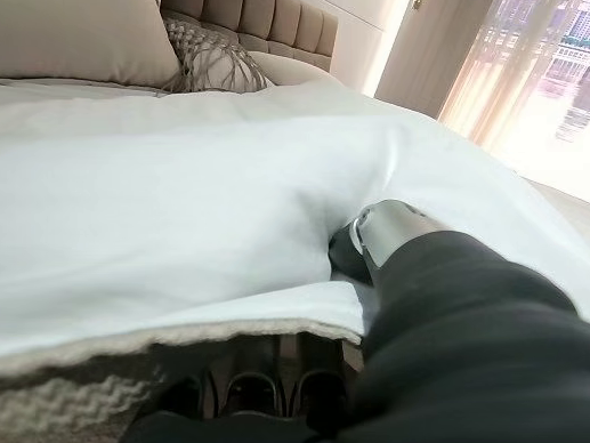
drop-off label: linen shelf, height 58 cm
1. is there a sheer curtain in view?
yes
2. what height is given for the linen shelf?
58 cm
3. From this vantage point, how far off is the padded headboard seen at (245, 1)? Use a full sentence.
Along the camera's viewing axis, the padded headboard seen at (245, 1) is 1.46 metres out.
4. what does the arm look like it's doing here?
handling or straightening the bedding
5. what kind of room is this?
a bedroom
6. Between the spot seen at (210, 65) and pixel (401, 61), which is at greater depth? Use a full sentence.
Checking the spot seen at (210, 65) against pixel (401, 61), the farther from the camera turns out to be pixel (401, 61).
7. Depth to pixel (369, 37), please. Use a full sentence.
Measured from the camera, pixel (369, 37) is 2.40 metres away.
